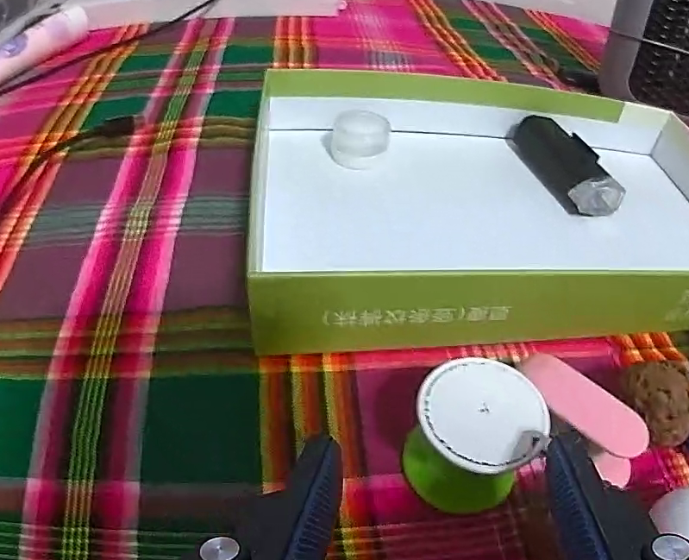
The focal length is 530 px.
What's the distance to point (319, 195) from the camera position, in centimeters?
Approximately 23.0 cm.
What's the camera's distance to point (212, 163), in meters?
Approximately 0.244 m.
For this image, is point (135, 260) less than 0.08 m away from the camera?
No
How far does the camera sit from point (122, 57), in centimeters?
34.3 cm, roughly.
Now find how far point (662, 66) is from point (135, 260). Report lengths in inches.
I get 13.5 in.
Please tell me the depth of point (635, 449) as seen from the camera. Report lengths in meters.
Roughly 0.125 m from the viewpoint.
